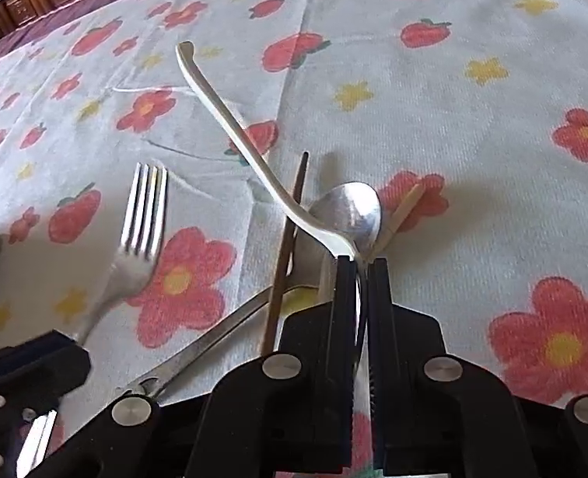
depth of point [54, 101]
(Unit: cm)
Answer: About 47 cm from the camera.
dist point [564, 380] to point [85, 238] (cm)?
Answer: Close to 28 cm.
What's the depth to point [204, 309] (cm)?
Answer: Maybe 23 cm.
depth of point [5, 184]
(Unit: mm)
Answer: 394 mm, roughly.
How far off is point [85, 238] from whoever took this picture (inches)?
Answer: 12 in, roughly.
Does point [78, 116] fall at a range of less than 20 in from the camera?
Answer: Yes.
